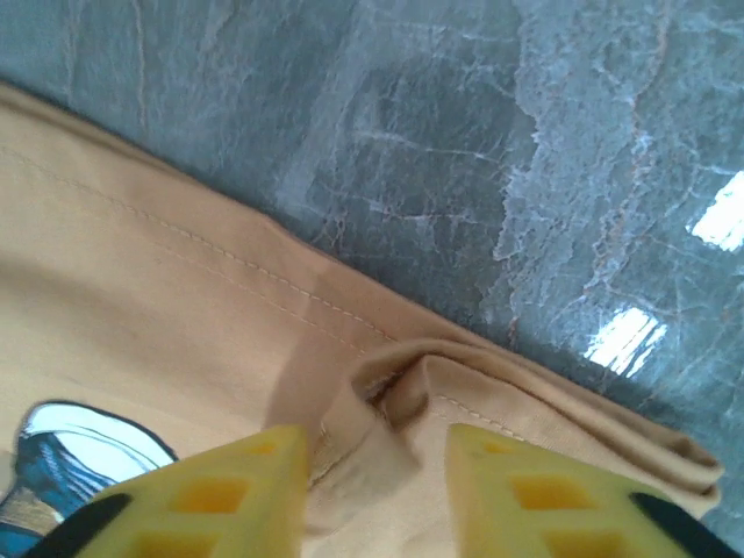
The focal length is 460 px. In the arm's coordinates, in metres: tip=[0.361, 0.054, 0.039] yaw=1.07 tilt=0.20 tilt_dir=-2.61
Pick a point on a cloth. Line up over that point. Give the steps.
Cloth: pixel (161, 305)
Where the gripper would land: (389, 401)
Gap right in the picture ≈ -0.057 m
Gap up in the picture ≈ 0.020 m
Picture right, in the arm's axes = (cos(yaw), sin(yaw)) = (cos(1.07), sin(1.07)) = (0.480, 0.877)
Picture up, in the arm's axes = (-sin(yaw), cos(yaw)) = (-0.877, 0.480)
Move = gap right * picture right + gap up * picture up = -0.057 * (0.480, 0.877) + 0.020 * (-0.877, 0.480) = (-0.045, -0.040) m
Goal = tip + move = (0.361, 0.054) + (-0.045, -0.040) = (0.316, 0.014) m
Length of the move = sqrt((-0.045)^2 + (-0.040)^2) = 0.060 m
Lined up already (within 0.02 m)? 0.060 >= 0.02, so no
